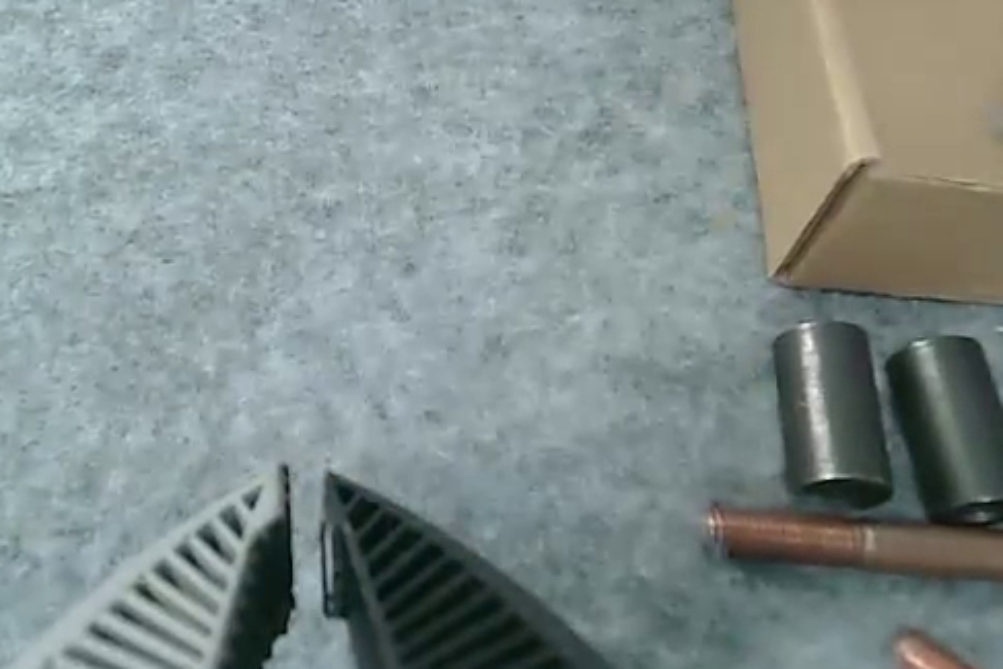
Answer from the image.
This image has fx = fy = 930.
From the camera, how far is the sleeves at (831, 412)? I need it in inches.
6.8 inches
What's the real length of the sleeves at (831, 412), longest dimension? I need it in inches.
1.3 inches
